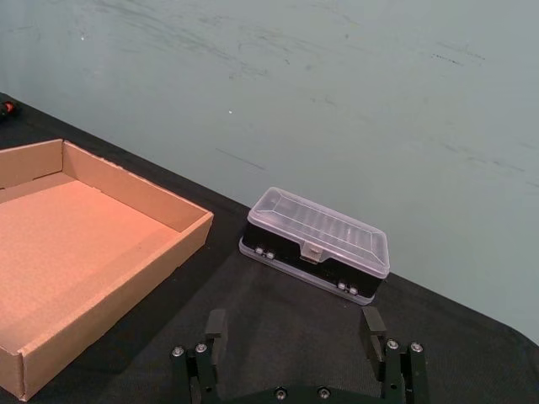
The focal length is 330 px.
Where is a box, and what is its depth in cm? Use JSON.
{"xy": [304, 239], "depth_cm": 34.3}
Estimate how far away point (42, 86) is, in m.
0.831
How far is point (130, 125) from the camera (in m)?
0.786
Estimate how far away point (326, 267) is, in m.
0.352
